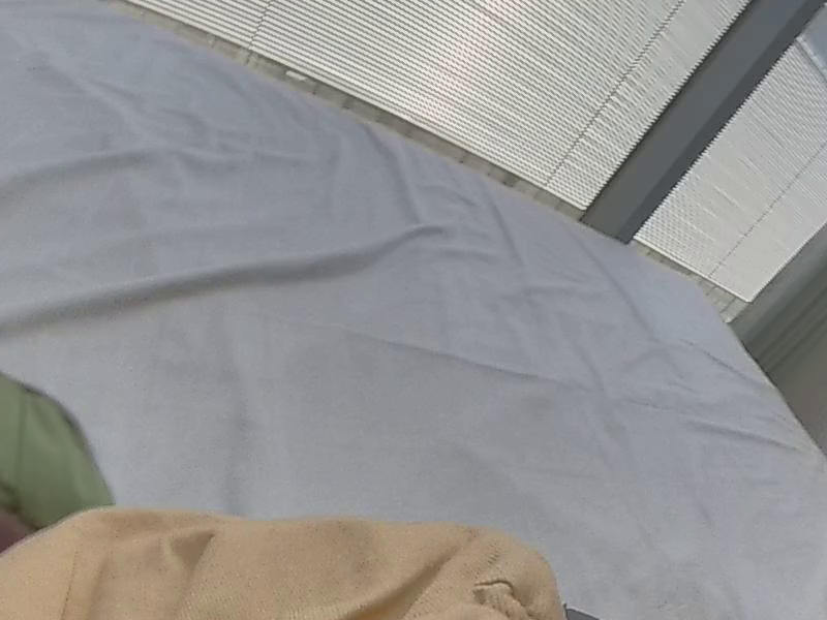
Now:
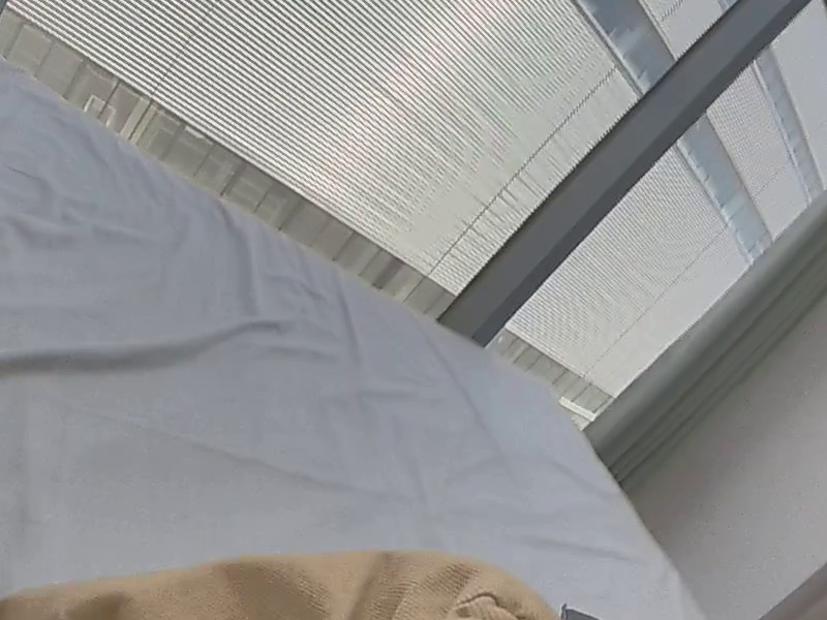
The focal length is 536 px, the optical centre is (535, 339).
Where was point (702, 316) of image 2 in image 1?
out of view
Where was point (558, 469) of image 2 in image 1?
[714, 361]
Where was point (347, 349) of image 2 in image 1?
[507, 250]
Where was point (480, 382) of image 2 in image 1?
[631, 279]
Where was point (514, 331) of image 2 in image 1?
[655, 227]
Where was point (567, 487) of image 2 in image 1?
[724, 378]
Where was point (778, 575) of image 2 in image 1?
out of view
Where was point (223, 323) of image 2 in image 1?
[392, 231]
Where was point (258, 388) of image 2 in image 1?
[437, 289]
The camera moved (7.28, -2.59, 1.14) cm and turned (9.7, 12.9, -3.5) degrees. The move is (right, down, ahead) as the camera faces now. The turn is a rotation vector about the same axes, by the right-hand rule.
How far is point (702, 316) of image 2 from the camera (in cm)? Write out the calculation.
Same point in image 1: out of view, so can't triangulate
Estimated depth: about 201.4 cm
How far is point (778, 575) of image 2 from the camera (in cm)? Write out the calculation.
Same point in image 1: out of view, so can't triangulate
Estimated depth: about 178.4 cm
